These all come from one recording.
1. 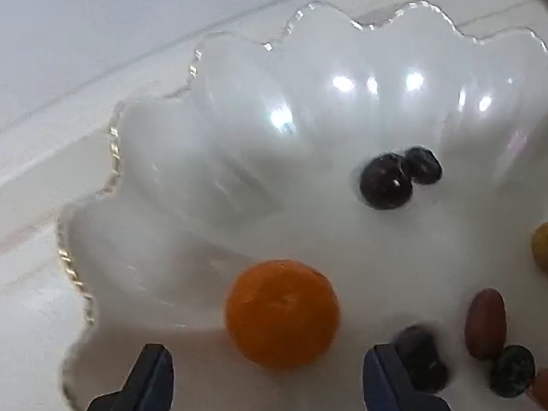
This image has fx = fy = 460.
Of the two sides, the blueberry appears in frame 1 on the right.
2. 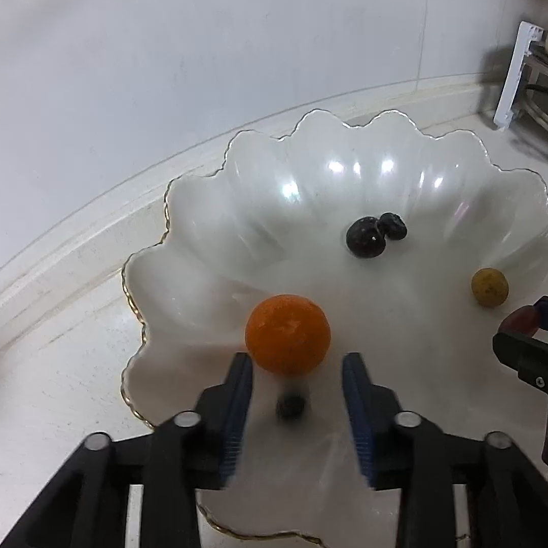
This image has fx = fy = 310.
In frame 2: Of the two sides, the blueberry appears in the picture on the right.
